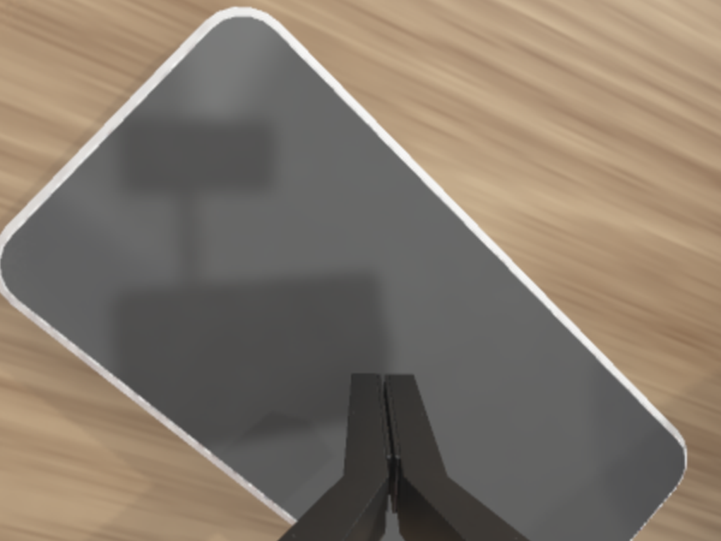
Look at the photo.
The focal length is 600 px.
[request] Please give distance of the phone located at [310, 281] from point [35, 59]. Reply in plain English.
[reply] Somewhere around 0.069 m.
[request] Point [291, 485] is how far from the camera? Reply in plain English.
[reply] Somewhere near 0.129 m.
[request] From the camera, how far is the phone located at [310, 281]? Reply in plain English.
[reply] Depth: 0.122 m.
[request] Tell me how far into the scene point [449, 341] sits, measured from the camera. Reply in plain English.
[reply] Point [449, 341] sits about 0.132 m away.
[request] What is the depth value of point [35, 59]? Reply in plain English.
[reply] 0.109 m, roughly.
[request] How far does the camera sit from point [300, 355]? Reply in plain English.
[reply] Close to 0.124 m.
[request] Range to point [511, 199]? Reply in plain English.
[reply] About 0.139 m.
